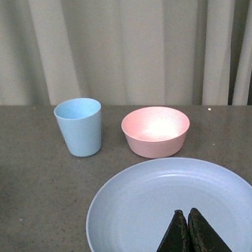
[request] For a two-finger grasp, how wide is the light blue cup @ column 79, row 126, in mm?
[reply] roughly 68 millimeters
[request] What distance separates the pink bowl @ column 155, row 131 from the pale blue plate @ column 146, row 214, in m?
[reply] About 0.219 meters apart.
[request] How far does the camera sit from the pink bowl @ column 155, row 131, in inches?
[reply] 23.1 inches.
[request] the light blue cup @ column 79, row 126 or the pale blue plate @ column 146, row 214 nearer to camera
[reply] The pale blue plate sits closer.
